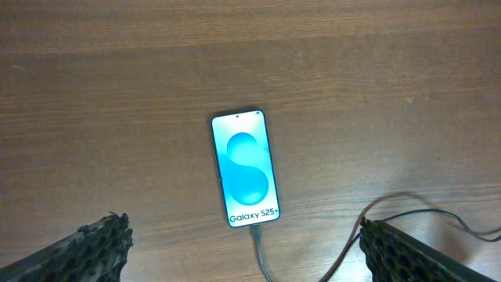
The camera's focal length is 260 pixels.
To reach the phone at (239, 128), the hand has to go left.
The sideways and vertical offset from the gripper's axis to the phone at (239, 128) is 0.6 in to the left and 2.6 in down.
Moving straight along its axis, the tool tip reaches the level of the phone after 10.0 in.
